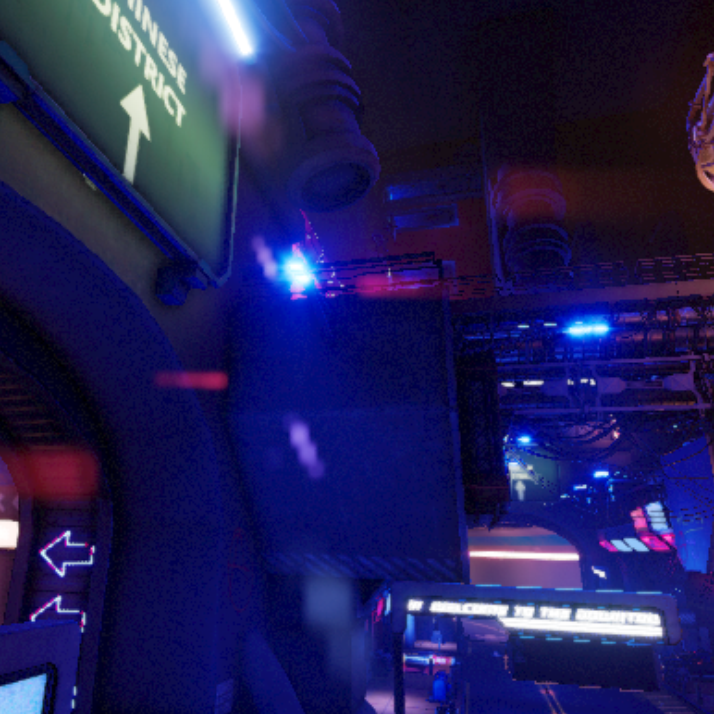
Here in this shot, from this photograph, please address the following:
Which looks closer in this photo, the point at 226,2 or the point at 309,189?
the point at 226,2

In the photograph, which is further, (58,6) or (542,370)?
(542,370)

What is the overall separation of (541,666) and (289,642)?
6.29m

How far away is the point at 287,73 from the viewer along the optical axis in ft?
51.6

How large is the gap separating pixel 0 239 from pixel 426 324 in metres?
8.39

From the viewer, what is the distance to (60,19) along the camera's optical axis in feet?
22.6

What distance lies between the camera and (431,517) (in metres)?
13.8

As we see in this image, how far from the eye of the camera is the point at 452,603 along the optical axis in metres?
12.7

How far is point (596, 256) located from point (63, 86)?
76.8 metres

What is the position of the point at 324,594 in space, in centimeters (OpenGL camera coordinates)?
(-91, -598, -1513)

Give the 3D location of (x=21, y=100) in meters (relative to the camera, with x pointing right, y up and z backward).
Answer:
(-3.89, 2.97, -6.32)

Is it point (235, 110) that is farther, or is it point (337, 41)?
point (337, 41)

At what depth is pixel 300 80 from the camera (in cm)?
1524

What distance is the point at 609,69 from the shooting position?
80682 millimetres

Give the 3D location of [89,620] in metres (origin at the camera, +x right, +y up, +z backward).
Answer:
(-5.81, -5.69, -12.30)

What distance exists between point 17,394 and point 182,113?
6614 mm

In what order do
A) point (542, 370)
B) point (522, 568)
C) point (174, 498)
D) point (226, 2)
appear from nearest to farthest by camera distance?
point (226, 2)
point (174, 498)
point (542, 370)
point (522, 568)

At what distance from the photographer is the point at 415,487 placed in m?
13.5

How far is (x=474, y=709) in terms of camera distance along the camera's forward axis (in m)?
34.3

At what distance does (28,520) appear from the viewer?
43.2 ft

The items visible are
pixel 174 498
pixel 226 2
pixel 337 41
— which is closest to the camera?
pixel 226 2

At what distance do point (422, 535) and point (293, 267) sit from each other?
7.24 metres

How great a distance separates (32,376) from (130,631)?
19.6 feet
